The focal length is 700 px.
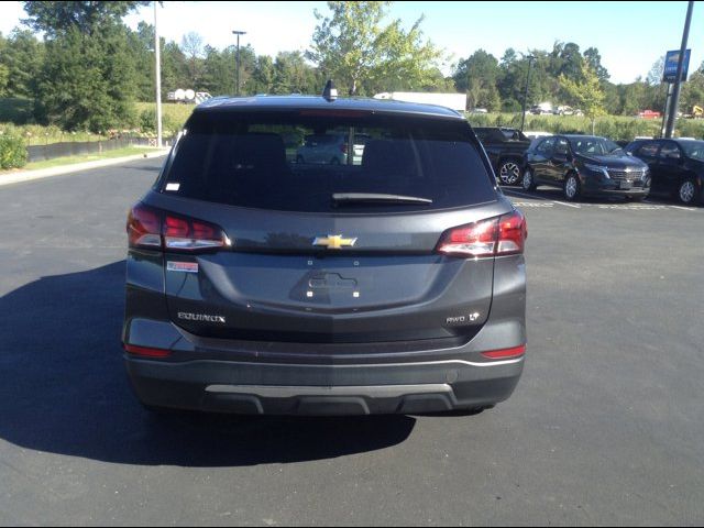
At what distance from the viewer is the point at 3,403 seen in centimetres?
435

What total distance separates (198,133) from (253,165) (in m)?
0.36

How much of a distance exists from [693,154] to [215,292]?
1724cm

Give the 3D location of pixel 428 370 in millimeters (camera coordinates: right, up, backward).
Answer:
(354, -491, -3227)

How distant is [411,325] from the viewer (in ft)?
10.5

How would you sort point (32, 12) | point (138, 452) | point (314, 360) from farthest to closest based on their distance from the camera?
1. point (32, 12)
2. point (138, 452)
3. point (314, 360)

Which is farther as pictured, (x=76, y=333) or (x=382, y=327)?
(x=76, y=333)

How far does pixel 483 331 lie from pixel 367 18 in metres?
38.4

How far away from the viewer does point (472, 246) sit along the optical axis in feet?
10.8

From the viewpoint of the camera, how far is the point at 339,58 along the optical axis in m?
39.5

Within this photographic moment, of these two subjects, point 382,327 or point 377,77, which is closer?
point 382,327

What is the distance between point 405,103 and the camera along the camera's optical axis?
400 cm

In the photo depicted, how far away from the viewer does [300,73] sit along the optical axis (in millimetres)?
76812

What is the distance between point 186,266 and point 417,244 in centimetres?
106

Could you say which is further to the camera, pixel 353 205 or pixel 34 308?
pixel 34 308

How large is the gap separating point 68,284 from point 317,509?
5.23m

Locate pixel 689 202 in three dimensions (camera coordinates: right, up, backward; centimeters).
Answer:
(857, 155, -1770)

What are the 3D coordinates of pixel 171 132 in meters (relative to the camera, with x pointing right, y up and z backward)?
(-14.19, 10.31, -54.66)

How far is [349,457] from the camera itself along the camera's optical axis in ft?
12.2

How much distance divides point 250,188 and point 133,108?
173 ft

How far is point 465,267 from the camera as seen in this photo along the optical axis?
328 cm

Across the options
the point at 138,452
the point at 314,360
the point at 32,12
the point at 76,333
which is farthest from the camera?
the point at 32,12

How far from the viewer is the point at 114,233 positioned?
10.8 meters
